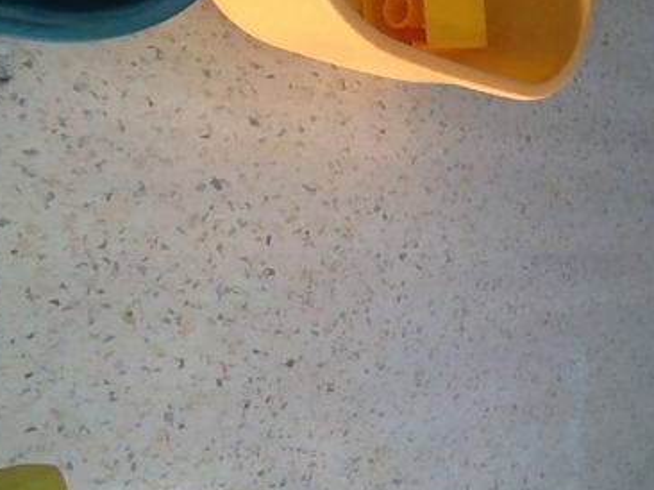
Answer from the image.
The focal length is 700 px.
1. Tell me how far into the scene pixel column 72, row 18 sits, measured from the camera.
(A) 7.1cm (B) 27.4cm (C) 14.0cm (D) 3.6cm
C
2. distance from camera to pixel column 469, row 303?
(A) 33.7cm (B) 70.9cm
A
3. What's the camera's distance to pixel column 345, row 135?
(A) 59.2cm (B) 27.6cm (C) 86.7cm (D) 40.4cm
B
